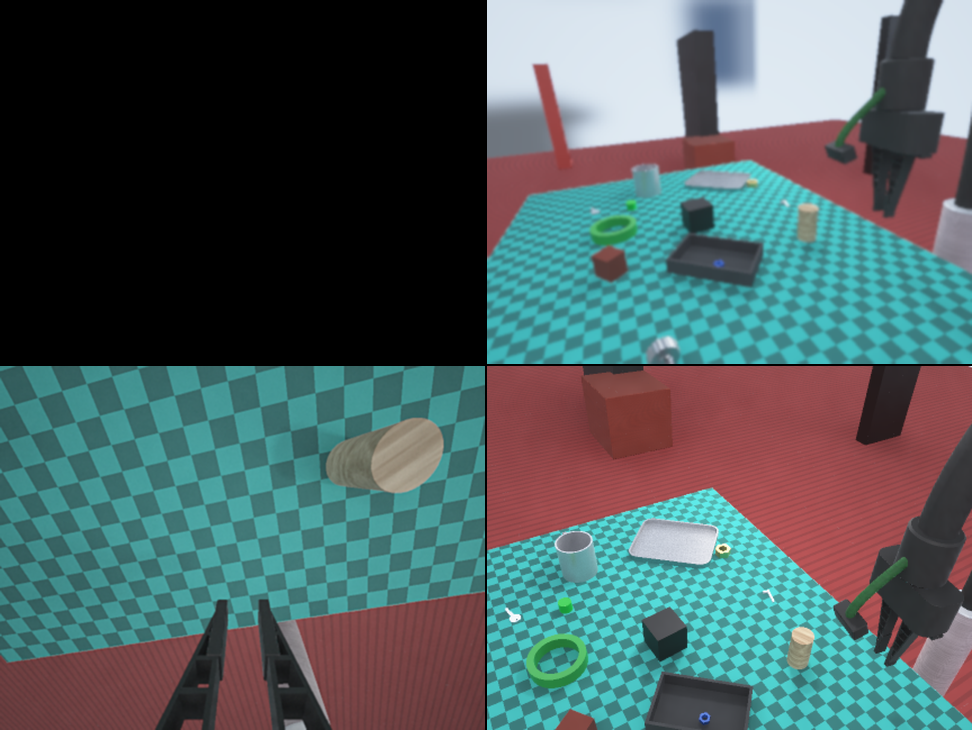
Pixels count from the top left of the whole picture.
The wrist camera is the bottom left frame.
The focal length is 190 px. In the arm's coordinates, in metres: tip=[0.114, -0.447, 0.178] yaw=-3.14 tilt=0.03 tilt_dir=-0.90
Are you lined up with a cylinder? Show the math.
Cylinder: pixel (388, 457)
Where the gripper would land: (244, 558)
Gap right in the picture ≈ 0.086 m
Gap up in the picture ≈ 0.098 m
Picture right, in the arm's axes = (cos(yaw), sin(yaw)) = (cos(-3.14), sin(-3.14)) = (-1.000, -0.002)
Picture up, in the arm's axes = (-sin(yaw), cos(yaw)) = (0.002, -1.000)
Move = gap right · picture right + gap up · picture up = 0.086 · (-1.000, -0.002) + 0.098 · (0.002, -1.000) = (-0.086, -0.098) m
Target = tip + move = (0.114, -0.447) + (-0.086, -0.098) = (0.028, -0.545) m
Distance to move = √((-0.086)² + (-0.098)²) = 0.130 m
Lined up (within 0.02 m)? 0.130 ≥ 0.02, so no
